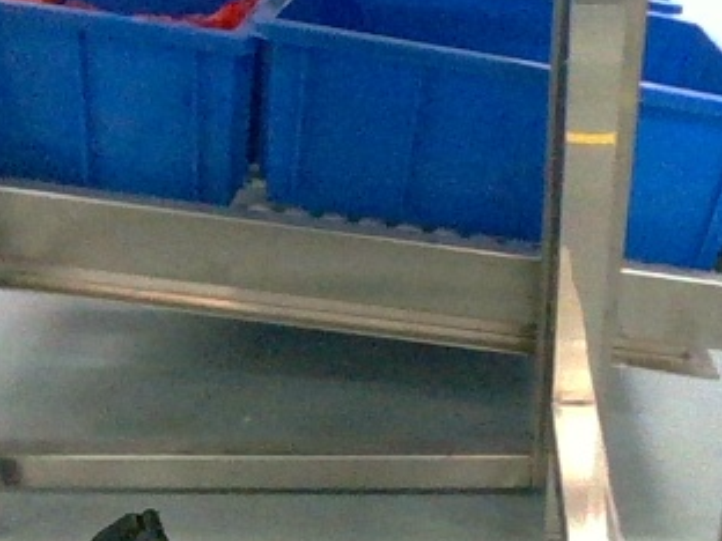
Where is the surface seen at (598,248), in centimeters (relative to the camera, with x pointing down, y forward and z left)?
(-1.6, 69.7, -18.1)

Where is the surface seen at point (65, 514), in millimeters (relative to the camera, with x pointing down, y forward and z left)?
(249, 955, 298)

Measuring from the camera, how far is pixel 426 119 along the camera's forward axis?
834 mm

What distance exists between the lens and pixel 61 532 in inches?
36.73

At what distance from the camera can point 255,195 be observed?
2.962 ft

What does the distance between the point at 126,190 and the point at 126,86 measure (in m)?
0.10

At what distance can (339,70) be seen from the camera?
0.82 m

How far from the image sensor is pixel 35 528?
0.94m

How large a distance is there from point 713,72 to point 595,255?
14.81 inches

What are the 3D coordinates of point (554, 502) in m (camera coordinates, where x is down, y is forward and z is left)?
(0.207, 0.798, -0.171)

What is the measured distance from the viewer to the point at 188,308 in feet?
2.93

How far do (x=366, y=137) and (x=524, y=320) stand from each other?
0.22m

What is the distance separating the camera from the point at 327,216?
0.89m

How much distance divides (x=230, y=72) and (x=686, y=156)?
0.41 m

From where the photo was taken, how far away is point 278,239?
851mm

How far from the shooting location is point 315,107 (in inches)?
32.91

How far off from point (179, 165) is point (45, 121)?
0.399ft

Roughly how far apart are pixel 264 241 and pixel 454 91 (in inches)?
8.50
